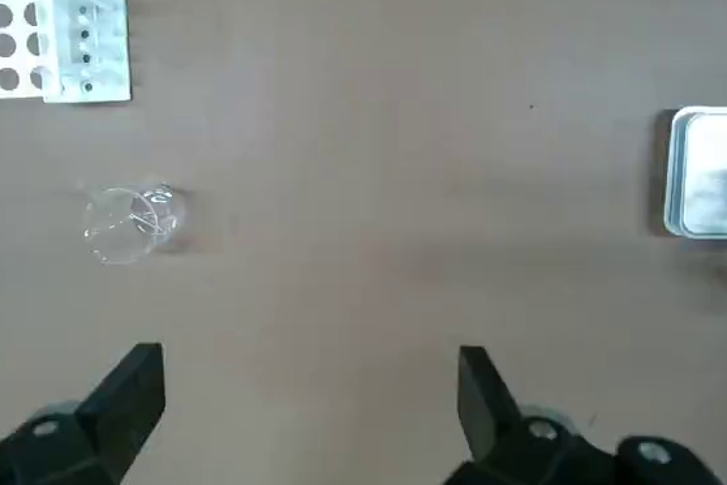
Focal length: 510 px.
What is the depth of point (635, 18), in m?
0.58
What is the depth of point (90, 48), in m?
0.59
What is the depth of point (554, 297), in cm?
61.3
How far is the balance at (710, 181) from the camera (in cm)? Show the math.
Real span ≈ 14.8 cm
Edge pixels: (710, 107), (710, 239)
Span in the image = 239 - 107 = 132 px
Distance from the camera = focal length · real span / span in the image = 510 · 14.8 / 132 = 57.2 cm
